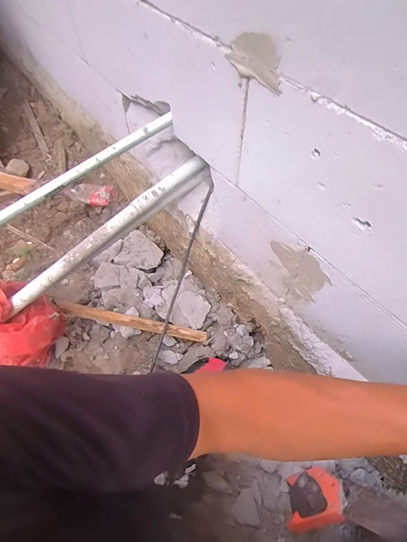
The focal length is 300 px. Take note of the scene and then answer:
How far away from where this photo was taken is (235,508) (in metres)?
0.66

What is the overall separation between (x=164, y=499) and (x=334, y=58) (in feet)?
2.12

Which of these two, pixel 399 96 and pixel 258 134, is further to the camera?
pixel 258 134

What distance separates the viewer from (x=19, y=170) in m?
1.22

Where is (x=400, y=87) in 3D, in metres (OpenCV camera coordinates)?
(0.169, -0.157, 0.267)

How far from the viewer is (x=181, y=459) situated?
0.821 ft

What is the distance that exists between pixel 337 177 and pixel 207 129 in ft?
1.22

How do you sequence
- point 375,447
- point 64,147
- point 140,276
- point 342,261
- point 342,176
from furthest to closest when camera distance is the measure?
1. point 64,147
2. point 140,276
3. point 342,261
4. point 342,176
5. point 375,447

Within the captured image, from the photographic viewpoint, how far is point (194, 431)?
260 mm

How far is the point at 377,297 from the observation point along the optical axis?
411 mm

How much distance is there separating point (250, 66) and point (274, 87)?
44 millimetres

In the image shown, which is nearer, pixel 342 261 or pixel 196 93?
pixel 342 261

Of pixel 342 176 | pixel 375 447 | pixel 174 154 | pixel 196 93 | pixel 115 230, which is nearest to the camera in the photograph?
pixel 375 447

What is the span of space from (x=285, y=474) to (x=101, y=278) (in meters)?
0.69

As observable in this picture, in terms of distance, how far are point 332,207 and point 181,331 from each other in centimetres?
52.5

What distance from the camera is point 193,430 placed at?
25.9cm

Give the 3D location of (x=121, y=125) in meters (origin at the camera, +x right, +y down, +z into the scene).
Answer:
(-0.234, -0.411, 0.849)

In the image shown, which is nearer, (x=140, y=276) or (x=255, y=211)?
(x=255, y=211)

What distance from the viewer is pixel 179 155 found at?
788mm

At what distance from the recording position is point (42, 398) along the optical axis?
0.654ft

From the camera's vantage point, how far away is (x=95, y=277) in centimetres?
87.7

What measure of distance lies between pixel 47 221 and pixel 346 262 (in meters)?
1.01

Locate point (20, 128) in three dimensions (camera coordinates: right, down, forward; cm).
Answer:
(-90.6, -70.3, 146.6)
